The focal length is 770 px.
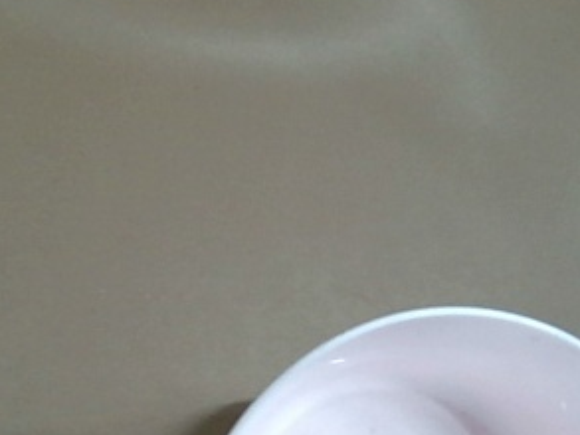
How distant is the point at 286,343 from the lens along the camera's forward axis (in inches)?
14.57

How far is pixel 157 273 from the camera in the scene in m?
0.356

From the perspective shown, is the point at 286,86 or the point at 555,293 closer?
the point at 286,86

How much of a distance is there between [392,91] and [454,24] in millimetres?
64

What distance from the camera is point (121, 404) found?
1.087 feet

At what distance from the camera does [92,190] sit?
0.356 meters

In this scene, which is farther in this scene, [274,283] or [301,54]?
[301,54]

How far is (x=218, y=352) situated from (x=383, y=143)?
0.489ft

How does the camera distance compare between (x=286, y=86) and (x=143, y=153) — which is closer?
(x=143, y=153)

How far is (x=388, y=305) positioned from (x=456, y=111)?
124 mm

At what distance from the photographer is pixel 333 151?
412 millimetres

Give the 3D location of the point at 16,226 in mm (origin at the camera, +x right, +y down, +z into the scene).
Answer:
(-122, 4, 338)

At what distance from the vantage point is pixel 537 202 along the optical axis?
1.492 ft

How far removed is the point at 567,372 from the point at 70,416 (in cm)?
22.0

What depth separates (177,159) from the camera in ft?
1.235

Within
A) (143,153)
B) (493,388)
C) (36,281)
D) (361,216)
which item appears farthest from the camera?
(361,216)

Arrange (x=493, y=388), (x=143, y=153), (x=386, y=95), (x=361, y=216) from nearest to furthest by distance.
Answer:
(x=493, y=388)
(x=143, y=153)
(x=361, y=216)
(x=386, y=95)

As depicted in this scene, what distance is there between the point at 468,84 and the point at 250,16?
133 millimetres

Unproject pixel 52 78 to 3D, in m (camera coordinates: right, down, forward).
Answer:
(-0.111, -0.065, 0.364)

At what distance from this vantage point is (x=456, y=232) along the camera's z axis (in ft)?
1.403

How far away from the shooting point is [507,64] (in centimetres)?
47.5

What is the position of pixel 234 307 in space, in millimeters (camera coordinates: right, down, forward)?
(-27, 43, 365)

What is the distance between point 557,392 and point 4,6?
0.303 metres
